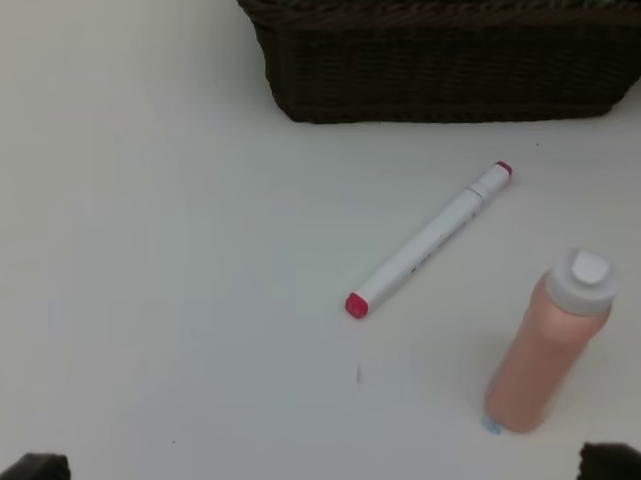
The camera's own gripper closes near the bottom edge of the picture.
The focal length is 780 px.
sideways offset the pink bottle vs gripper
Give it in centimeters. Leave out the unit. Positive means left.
-11
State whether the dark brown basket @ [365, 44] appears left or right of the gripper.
right
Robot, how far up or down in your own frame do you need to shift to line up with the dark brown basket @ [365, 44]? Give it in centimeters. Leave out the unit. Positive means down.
-2
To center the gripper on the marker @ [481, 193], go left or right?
right
